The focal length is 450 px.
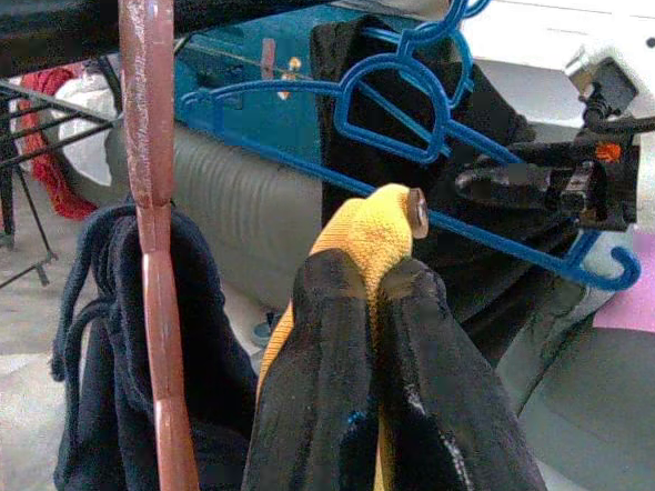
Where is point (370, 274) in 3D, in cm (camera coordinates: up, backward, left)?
(-0.6, -9.0, -0.9)

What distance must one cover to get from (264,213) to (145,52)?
763mm

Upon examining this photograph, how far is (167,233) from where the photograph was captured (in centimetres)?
11.8

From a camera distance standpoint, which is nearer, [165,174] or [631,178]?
[165,174]

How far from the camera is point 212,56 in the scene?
31.20 inches

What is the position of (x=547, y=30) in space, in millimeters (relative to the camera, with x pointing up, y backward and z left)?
(333, -692, -342)

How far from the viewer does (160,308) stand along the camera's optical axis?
11.9 centimetres

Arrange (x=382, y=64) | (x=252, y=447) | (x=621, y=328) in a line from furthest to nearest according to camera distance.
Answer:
(x=621, y=328), (x=382, y=64), (x=252, y=447)

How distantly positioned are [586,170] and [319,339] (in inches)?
9.19

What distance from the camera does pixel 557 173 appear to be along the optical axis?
263 millimetres

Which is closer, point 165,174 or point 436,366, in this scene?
point 436,366

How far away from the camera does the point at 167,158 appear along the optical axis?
0.103 metres

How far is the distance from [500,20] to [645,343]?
51.2 cm

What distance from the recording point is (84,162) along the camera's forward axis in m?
0.987

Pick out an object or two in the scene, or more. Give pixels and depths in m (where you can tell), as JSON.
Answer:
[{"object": "reddish-brown hanger", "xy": [148, 153]}, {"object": "yellow cloth", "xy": [359, 237], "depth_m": 0.095}, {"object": "dark navy garment", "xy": [109, 353]}]

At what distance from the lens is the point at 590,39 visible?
227mm

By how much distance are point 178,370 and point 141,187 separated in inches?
2.00

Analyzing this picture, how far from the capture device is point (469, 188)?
0.315 m
